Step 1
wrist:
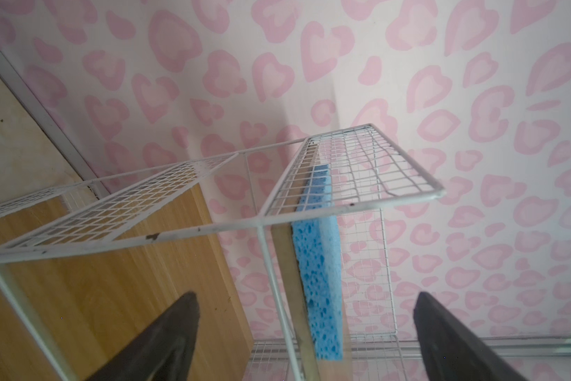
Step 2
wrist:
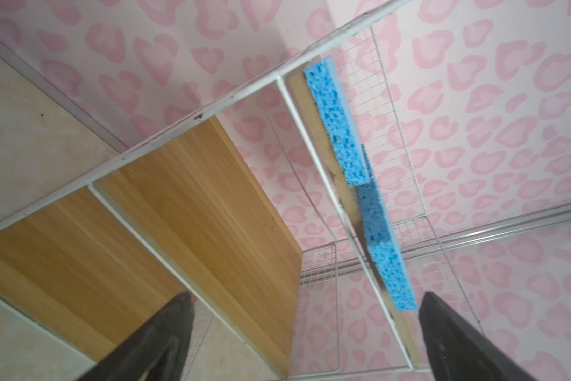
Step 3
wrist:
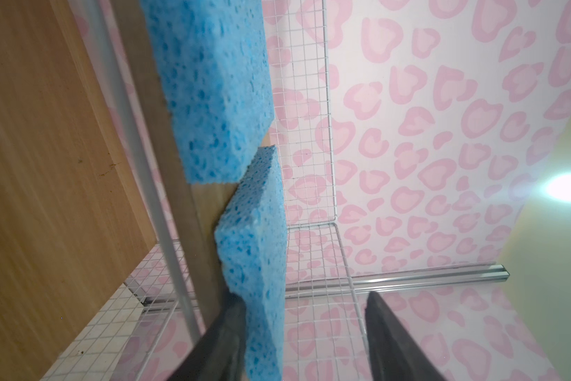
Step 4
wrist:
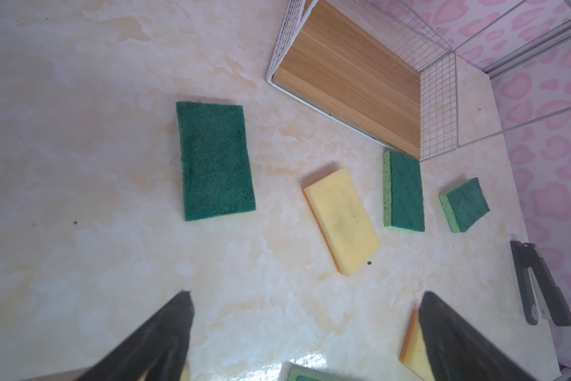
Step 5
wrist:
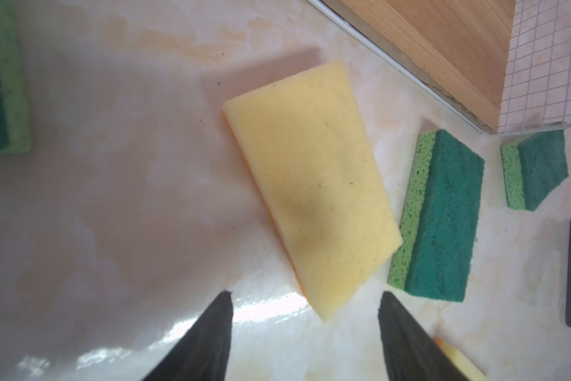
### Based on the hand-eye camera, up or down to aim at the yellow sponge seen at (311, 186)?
up

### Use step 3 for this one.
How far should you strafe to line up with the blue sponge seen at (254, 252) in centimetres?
1.6 to the left

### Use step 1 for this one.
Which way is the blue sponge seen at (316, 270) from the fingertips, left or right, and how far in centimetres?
0.7 to the right

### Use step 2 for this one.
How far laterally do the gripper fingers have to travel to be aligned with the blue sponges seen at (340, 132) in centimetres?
2.4 to the right

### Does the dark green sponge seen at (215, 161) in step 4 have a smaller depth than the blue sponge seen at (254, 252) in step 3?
no

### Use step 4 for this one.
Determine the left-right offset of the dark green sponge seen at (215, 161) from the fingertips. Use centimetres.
8.9 to the left

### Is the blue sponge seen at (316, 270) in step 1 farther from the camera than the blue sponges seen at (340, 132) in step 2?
no

